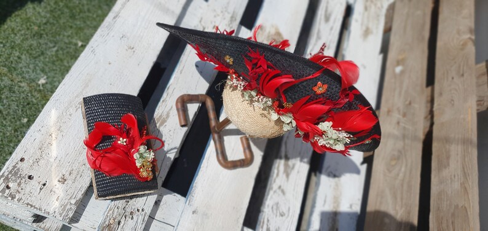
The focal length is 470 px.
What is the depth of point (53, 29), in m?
1.191
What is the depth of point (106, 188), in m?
0.829
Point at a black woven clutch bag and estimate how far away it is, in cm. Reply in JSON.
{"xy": [112, 117], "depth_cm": 86.3}
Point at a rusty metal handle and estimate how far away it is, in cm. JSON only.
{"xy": [215, 131], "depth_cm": 103.1}
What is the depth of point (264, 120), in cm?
85.2
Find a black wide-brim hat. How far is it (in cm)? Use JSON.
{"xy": [286, 67], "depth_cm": 75.0}
